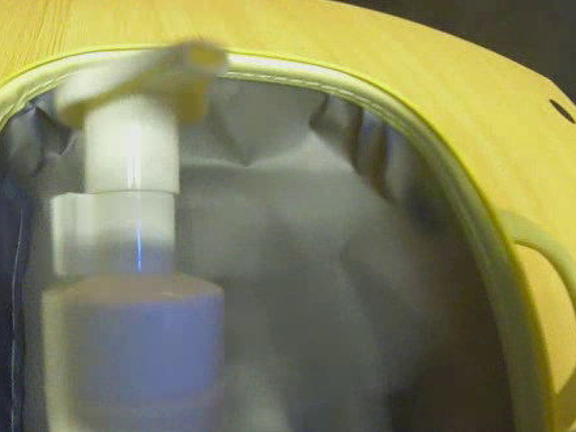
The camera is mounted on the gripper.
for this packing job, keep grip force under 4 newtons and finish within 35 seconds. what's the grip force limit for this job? grip force has to stay under 4 newtons.
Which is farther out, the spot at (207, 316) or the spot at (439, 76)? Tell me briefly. the spot at (439, 76)
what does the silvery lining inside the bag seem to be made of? shiny foil-like material
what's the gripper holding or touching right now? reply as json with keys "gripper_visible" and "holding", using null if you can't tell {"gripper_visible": false, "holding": null}
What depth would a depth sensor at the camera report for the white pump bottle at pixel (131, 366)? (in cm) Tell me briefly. Roughly 8.0 centimetres.
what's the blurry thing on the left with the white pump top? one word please bottle
